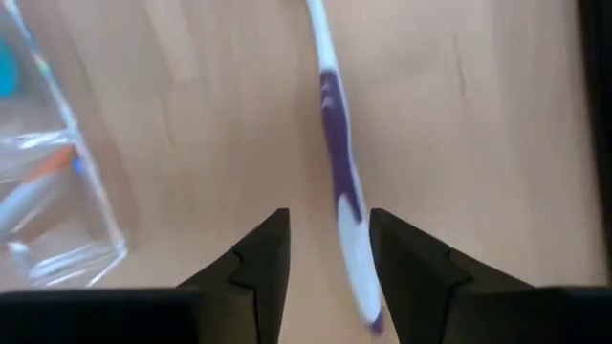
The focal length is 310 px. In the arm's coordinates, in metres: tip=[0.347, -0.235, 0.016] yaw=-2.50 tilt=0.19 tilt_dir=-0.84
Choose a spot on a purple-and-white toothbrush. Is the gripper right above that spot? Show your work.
Purple-and-white toothbrush: pixel (334, 163)
Spot straight below the gripper: (330, 203)
Offset right in the picture ≈ 0.001 m
Offset up in the picture ≈ 0.018 m
Picture right, in the arm's axes = (cos(yaw), sin(yaw)) = (cos(-2.50), sin(-2.50)) = (-0.801, -0.598)
Picture up, in the arm's axes = (-sin(yaw), cos(yaw)) = (0.598, -0.801)
Move = offset right · picture right + offset up · picture up = 0.001 · (-0.801, -0.598) + 0.018 · (0.598, -0.801) = (0.010, -0.015) m
Goal = tip + move = (0.347, -0.235) + (0.010, -0.015) = (0.357, -0.250) m
Distance to move = √(0.010² + (-0.015)²) = 0.018 m
Lined up (within 0.02 m)? 0.018 < 0.02, so yes
